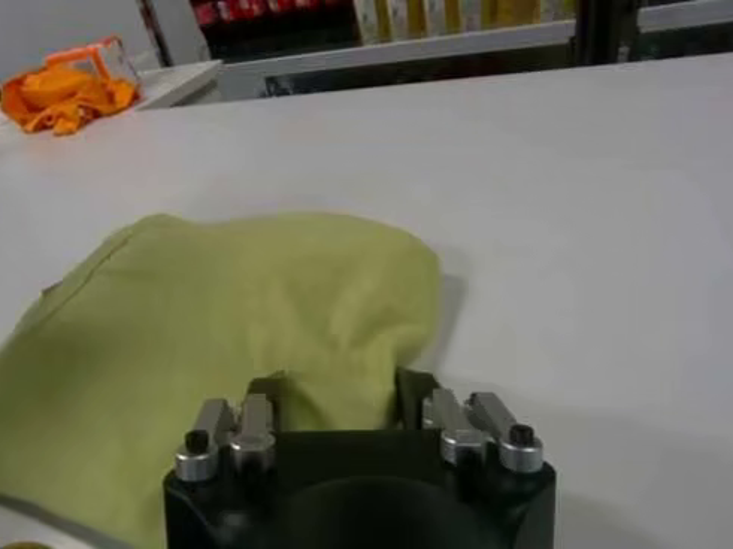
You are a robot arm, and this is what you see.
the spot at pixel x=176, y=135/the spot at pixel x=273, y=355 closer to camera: the spot at pixel x=273, y=355
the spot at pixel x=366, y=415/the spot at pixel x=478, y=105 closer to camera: the spot at pixel x=366, y=415
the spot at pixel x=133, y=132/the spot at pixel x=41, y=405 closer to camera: the spot at pixel x=41, y=405
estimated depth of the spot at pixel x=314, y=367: 0.235 meters
